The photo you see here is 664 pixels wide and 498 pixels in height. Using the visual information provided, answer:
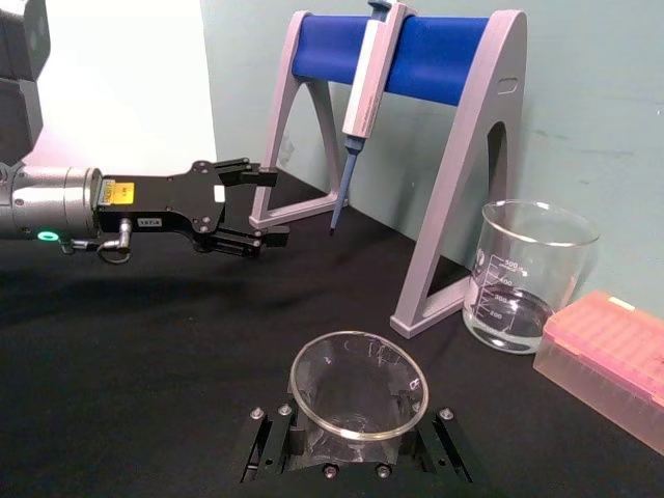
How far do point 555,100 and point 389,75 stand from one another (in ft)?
0.506

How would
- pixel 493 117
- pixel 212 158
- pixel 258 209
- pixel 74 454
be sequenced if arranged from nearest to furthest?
pixel 74 454
pixel 493 117
pixel 258 209
pixel 212 158

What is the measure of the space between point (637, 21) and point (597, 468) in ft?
1.082

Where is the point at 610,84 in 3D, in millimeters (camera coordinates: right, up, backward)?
(233, 136, -335)

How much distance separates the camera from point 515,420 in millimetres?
308

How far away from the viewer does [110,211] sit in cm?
31.1

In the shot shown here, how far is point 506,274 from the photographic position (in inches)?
13.42

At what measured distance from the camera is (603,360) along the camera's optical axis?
304 mm

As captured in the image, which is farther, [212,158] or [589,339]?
[212,158]

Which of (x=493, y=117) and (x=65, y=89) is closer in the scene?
(x=493, y=117)

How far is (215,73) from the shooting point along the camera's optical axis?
952 millimetres

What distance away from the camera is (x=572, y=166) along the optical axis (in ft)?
1.236

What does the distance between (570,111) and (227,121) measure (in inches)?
30.60

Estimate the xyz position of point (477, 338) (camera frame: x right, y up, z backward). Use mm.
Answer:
(142, -85, -389)

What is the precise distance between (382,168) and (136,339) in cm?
38.5

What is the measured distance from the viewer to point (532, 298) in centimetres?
34.2

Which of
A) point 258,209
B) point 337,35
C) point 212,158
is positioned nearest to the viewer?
point 337,35

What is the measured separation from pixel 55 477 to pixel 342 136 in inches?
20.70

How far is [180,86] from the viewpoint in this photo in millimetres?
965

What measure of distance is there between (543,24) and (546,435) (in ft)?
1.137

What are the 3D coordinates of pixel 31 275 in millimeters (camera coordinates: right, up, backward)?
(-332, -29, -451)

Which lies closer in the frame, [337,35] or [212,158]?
[337,35]

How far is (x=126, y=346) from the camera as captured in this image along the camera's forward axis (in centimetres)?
35.9
